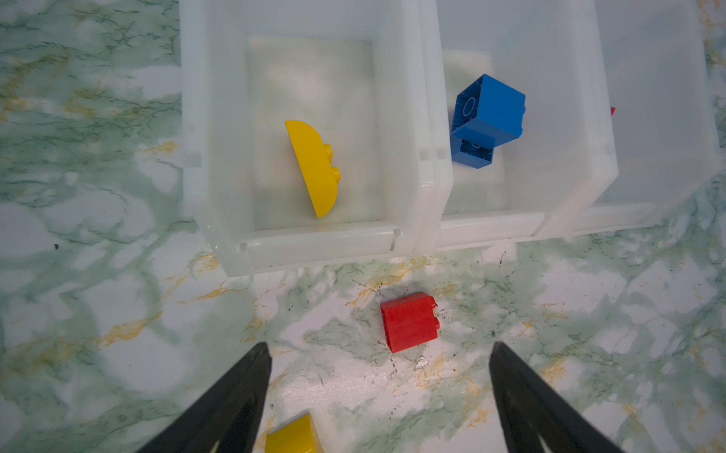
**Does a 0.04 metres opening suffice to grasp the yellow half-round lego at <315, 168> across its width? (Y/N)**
Y.

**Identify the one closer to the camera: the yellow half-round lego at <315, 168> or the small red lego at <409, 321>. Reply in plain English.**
Of the yellow half-round lego at <315, 168> and the small red lego at <409, 321>, the camera is closer to the yellow half-round lego.

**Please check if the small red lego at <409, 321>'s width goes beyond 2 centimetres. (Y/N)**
Y.

